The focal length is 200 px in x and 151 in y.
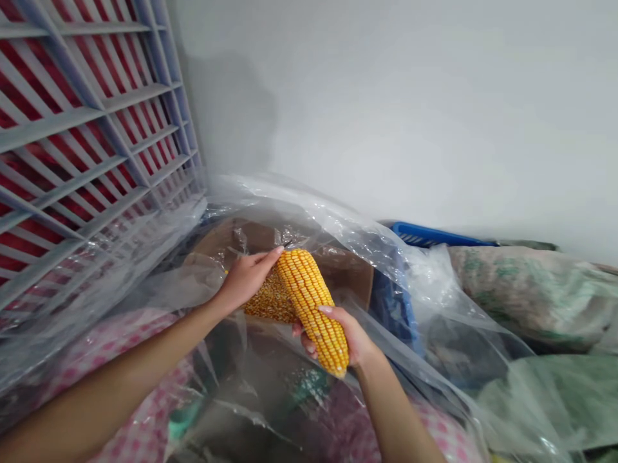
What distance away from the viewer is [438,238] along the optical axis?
629mm

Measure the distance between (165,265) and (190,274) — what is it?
0.379ft

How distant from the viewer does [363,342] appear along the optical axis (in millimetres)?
263

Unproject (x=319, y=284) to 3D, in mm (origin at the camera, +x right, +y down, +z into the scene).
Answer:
(14, 94, 274)

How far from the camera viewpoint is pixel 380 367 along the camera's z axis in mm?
255

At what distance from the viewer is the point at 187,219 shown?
0.299 meters

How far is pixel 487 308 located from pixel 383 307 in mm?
235

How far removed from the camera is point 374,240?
1.265 ft

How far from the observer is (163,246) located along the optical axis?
26.5 centimetres

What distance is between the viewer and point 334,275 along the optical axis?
782mm

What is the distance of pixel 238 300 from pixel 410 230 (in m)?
0.541

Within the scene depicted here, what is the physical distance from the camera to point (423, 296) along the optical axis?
42.5cm

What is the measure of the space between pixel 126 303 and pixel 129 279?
77mm

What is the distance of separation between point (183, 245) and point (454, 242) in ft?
2.430

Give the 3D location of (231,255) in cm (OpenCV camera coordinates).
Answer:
(-17.7, 7.4, 45.5)

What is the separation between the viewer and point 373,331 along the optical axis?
0.362 m

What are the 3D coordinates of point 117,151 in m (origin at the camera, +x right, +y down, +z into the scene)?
(-0.211, -0.118, 0.217)
